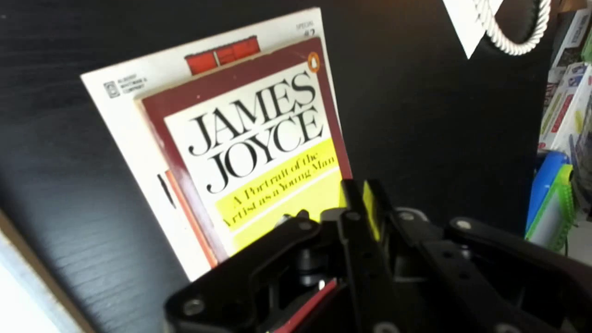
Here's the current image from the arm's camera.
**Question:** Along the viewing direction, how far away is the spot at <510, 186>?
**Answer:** It's about 0.471 m away.

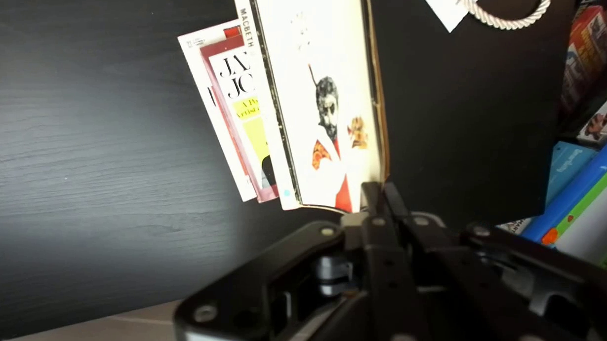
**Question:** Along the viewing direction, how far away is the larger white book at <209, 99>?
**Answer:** It's about 0.399 m away.

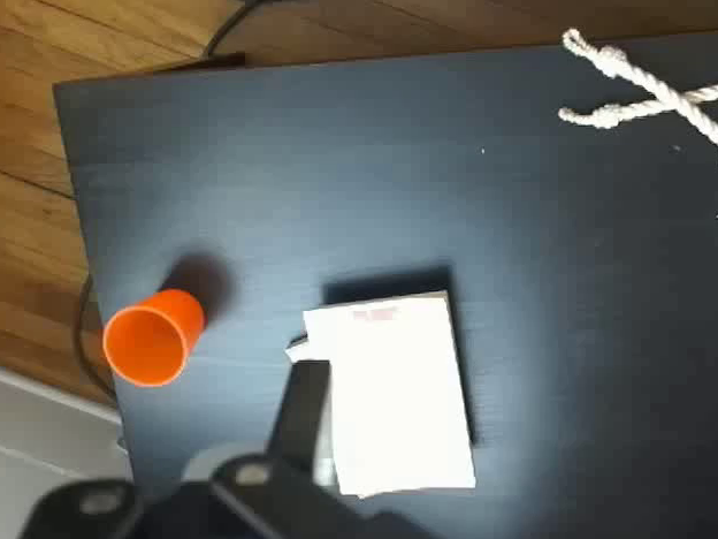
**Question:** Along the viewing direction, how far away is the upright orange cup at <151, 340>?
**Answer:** It's about 0.828 m away.

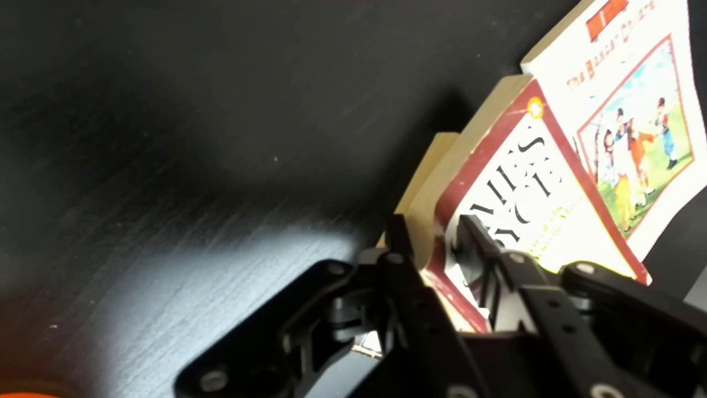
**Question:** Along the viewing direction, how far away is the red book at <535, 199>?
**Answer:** It's about 0.182 m away.

